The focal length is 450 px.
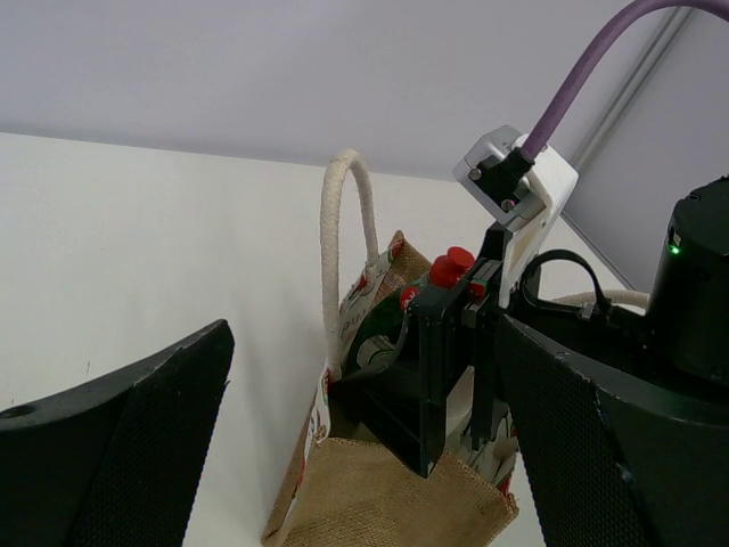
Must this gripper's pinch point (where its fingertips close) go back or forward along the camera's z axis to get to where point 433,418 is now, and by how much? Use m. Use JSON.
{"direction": "forward", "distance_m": 0.057}

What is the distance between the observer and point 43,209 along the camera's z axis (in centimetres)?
48.2

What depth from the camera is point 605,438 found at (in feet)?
0.272

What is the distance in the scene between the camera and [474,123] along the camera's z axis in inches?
31.22

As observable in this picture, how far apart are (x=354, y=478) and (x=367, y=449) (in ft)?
0.110

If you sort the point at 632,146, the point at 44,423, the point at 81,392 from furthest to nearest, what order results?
the point at 632,146 > the point at 81,392 > the point at 44,423

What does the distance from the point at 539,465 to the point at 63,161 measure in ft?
2.099

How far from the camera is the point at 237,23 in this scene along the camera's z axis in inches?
22.37

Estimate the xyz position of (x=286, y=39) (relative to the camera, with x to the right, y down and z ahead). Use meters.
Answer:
(-0.111, -0.322, 0.599)

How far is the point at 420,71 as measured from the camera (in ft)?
2.273

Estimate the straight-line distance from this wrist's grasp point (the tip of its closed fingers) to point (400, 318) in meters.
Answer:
0.192

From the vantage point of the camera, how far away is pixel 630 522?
0.076 metres

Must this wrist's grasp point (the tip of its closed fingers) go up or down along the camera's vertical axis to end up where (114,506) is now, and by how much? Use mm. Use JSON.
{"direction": "down", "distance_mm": 25}

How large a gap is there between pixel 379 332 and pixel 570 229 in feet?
2.089

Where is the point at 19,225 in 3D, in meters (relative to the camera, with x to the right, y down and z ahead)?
(-0.361, -0.054, 0.456)

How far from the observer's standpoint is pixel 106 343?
0.390 m

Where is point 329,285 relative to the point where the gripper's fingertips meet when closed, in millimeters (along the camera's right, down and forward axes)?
(-19, -13, 89)

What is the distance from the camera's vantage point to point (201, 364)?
0.408ft

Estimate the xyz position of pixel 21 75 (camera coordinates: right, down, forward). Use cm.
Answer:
(-42.1, -24.4, 53.5)

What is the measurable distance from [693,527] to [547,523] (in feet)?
0.171

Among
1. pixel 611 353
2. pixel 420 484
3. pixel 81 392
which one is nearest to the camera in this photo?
pixel 81 392

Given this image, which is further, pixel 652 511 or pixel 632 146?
pixel 632 146

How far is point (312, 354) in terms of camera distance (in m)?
0.450

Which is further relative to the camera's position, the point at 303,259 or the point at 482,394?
the point at 303,259

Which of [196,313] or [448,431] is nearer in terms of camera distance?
[448,431]

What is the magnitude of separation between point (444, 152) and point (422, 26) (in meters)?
0.227
